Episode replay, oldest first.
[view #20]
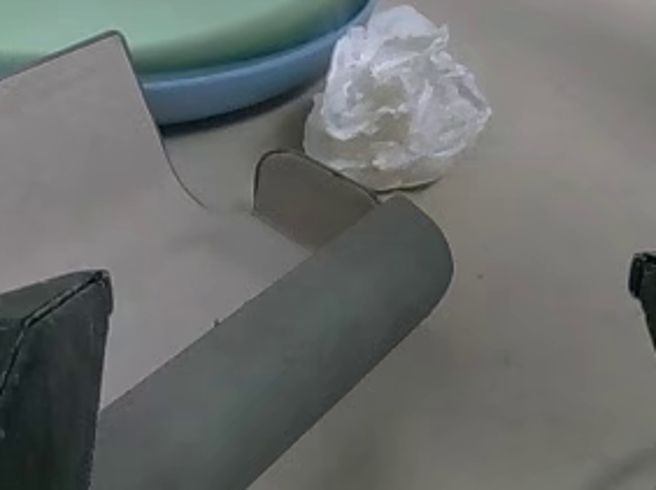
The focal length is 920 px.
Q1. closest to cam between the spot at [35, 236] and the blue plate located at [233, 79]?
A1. Closer: the spot at [35, 236]

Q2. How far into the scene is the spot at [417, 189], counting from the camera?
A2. I'd estimate 25.8 cm.

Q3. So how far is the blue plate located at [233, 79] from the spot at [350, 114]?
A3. Around 3.8 cm.

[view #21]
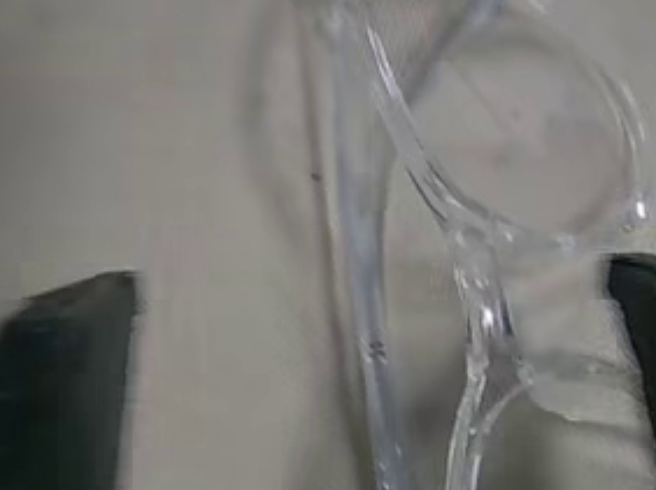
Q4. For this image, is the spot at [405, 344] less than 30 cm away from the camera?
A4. yes

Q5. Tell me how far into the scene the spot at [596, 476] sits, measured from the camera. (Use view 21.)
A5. Maybe 11.4 cm.

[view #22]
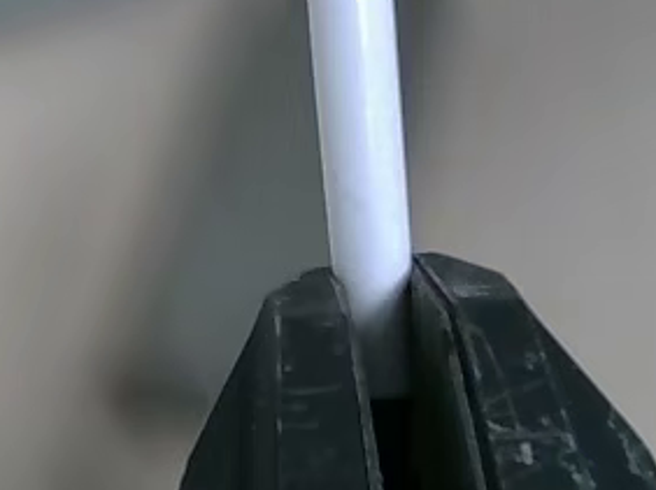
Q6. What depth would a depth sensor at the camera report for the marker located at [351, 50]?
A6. I'd estimate 9.3 cm.

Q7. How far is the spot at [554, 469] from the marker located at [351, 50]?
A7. Roughly 4.7 cm in a straight line.

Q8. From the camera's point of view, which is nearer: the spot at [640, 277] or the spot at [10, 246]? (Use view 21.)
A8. It looks like the spot at [640, 277] is nearer.

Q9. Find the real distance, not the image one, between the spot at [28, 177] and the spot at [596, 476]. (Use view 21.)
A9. I'd say 8.5 cm.

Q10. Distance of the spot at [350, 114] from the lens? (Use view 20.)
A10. The spot at [350, 114] sits about 26.4 cm away.

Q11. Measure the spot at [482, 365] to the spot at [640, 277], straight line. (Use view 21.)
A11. That's roughly 2.4 cm.

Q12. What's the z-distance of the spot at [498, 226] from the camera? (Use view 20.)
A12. Its depth is about 24.7 cm.

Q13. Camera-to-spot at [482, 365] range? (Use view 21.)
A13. Approximately 11.9 cm.

